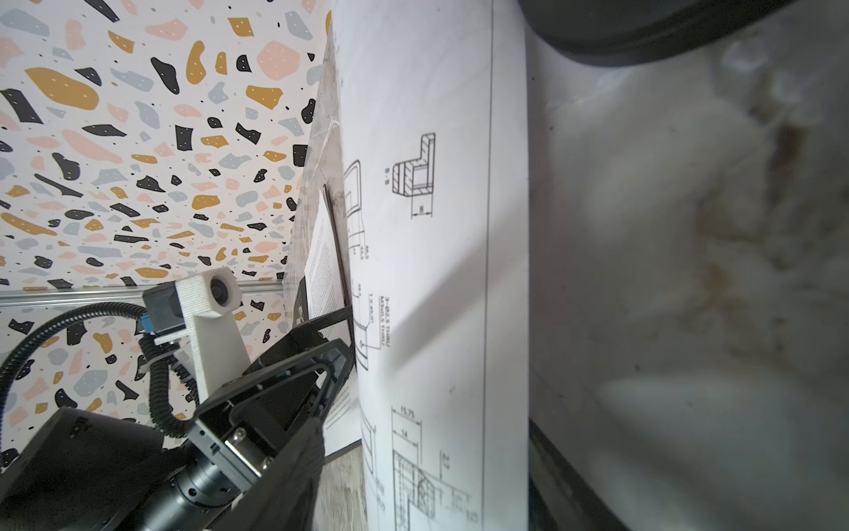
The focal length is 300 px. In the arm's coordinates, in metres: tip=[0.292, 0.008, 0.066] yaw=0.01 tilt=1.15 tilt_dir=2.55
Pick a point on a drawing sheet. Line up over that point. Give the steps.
Drawing sheet: pixel (429, 59)
Where the gripper would land: (529, 401)
Offset right in the picture ≈ 0.008 m (measured in the arm's xy plane; from this camera angle, the point appears left of the landing spot)
Offset up in the picture ≈ 0.112 m
Picture right, in the arm's axes = (cos(yaw), sin(yaw)) = (cos(0.01), sin(0.01)) = (1.000, 0.010)
Picture up, in the arm's axes = (-sin(yaw), cos(yaw)) = (-0.010, 1.000)
Move = offset right × picture right + offset up × picture up = 0.008 × (1.000, 0.010) + 0.112 × (-0.010, 1.000) = (0.007, 0.112) m
New position = tip + move = (0.292, 0.008) + (0.007, 0.112) = (0.299, 0.120) m
Distance to move = √(0.007² + 0.112²) = 0.112 m
Lined up before moving (within 0.02 m)? 0.112 ≥ 0.02, so no
